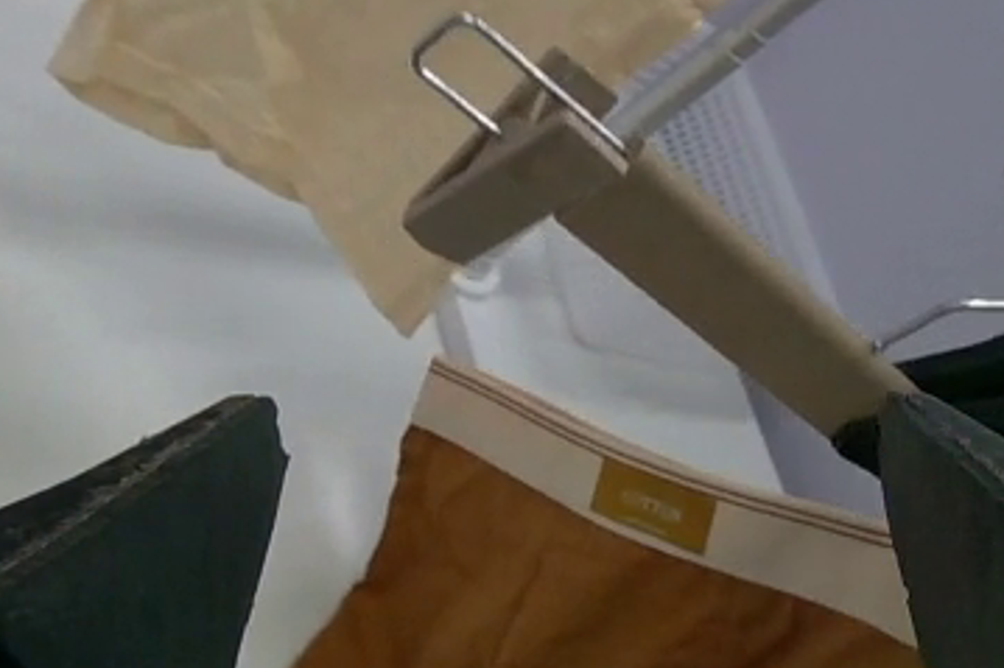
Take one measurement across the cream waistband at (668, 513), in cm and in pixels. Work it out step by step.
Real size ≈ 3.3 cm
Endpoints: (655, 549), (684, 470)
Apparent size = √((684 - 655)² + (549 - 470)²) = 84 px
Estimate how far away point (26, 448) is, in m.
0.452
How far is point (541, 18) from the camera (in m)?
0.357
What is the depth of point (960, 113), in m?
0.900
